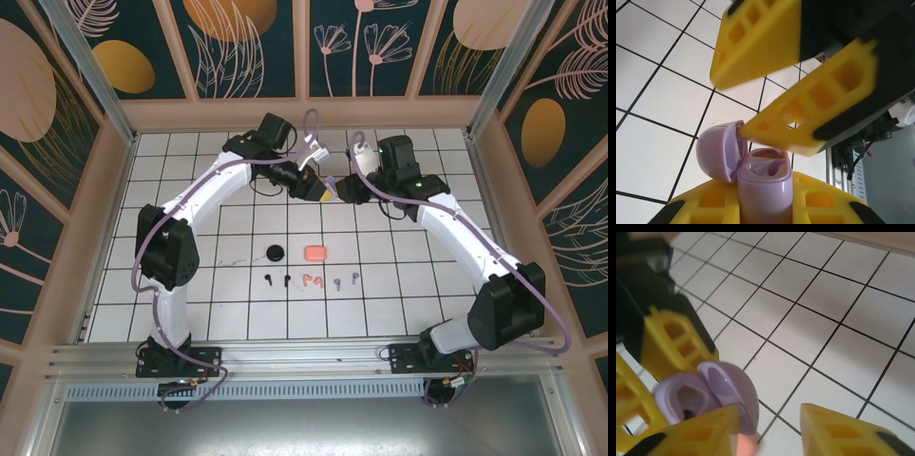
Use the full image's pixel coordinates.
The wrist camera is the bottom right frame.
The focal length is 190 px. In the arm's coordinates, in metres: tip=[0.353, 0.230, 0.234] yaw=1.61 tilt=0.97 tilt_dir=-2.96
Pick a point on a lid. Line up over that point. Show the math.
Lid: pixel (736, 394)
Spot straight below the gripper: (799, 433)
Error right in the image ~ -0.014 m
Error up in the image ~ 0.008 m
Image right, in the arm's axes = (cos(yaw), sin(yaw)) = (cos(1.61), sin(1.61)) = (-0.039, 0.999)
Image up, in the arm's axes = (-sin(yaw), cos(yaw)) = (-0.999, -0.039)
Move = error right * image right + error up * image up = -0.014 * (-0.039, 0.999) + 0.008 * (-0.999, -0.039) = (-0.007, -0.014) m
Goal = tip + move = (0.353, 0.230) + (-0.007, -0.014) = (0.346, 0.216) m
Distance to move = sqrt((-0.007)**2 + (-0.014)**2) = 0.016 m
Lined up already (within 0.02 m)? 0.016 < 0.02, so yes
